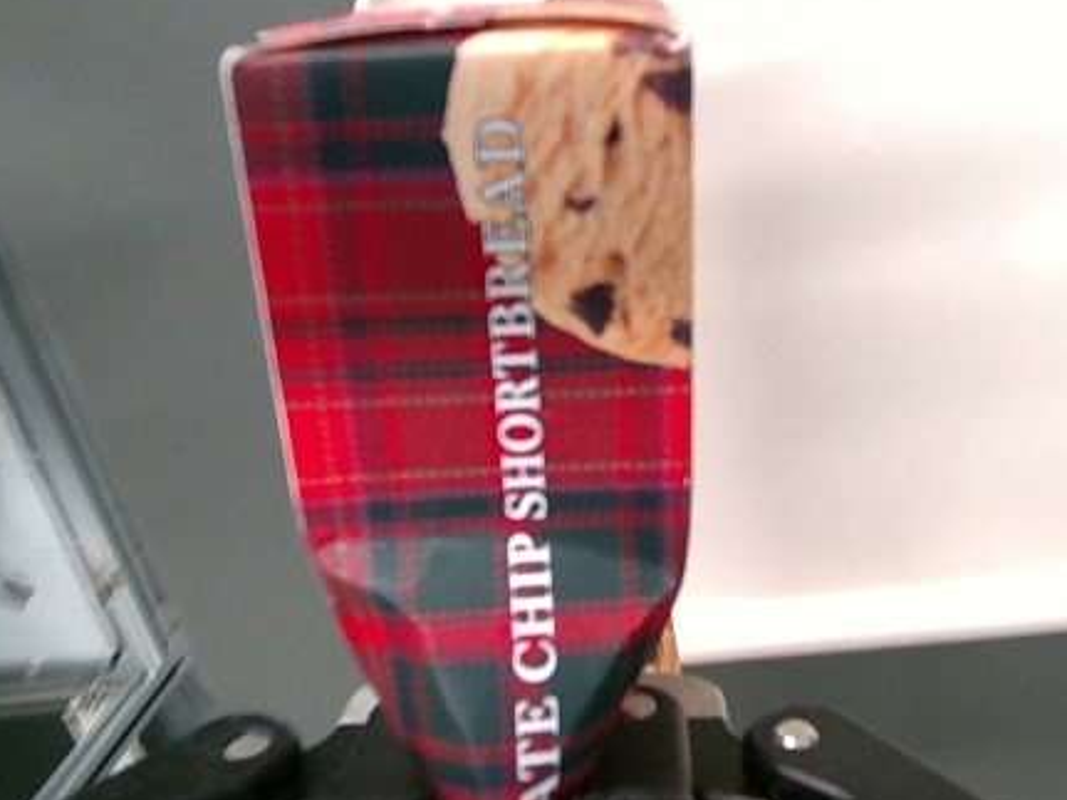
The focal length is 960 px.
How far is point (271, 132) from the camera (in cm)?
7.6
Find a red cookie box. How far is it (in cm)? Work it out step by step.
Position in the image: (493, 449)
Opposite edges: (448, 14), (572, 791)
Apparent size = √((572 - 448)² + (791 - 14)²) = 787 px
Physical size ≈ 7.1 cm
Depth = focal length · physical size / apparent size = 960 · 7.1 / 787 = 8.7 cm
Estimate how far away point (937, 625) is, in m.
0.358
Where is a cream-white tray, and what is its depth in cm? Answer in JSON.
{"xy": [1048, 201], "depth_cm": 30.5}
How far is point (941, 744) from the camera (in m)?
0.378
